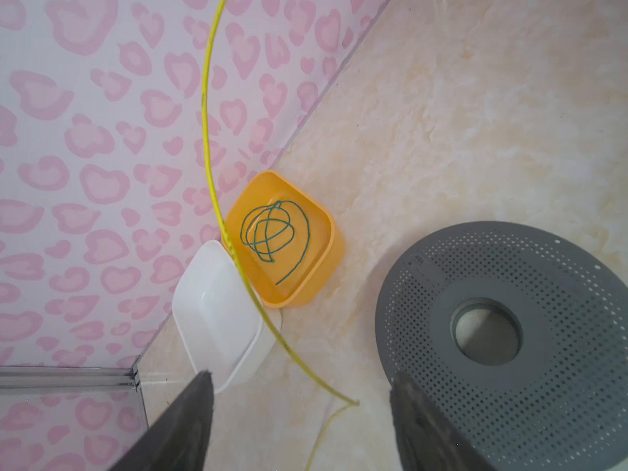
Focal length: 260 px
Prompt: To get to the grey spool in this view, which way must the orange plastic tub near (289, 247) slide, left or right?
a) left b) right
Response: b

Prompt: Looking at the frame, which way is the grey spool from the orange plastic tub near (289, 247), up or down?
a) up b) down
Response: b

Prompt: Imagine the robot picked up the orange plastic tub near (289, 247) and placed it at the grey spool. Would it have moved the object closer to the camera or farther from the camera?
a) farther b) closer
Response: b

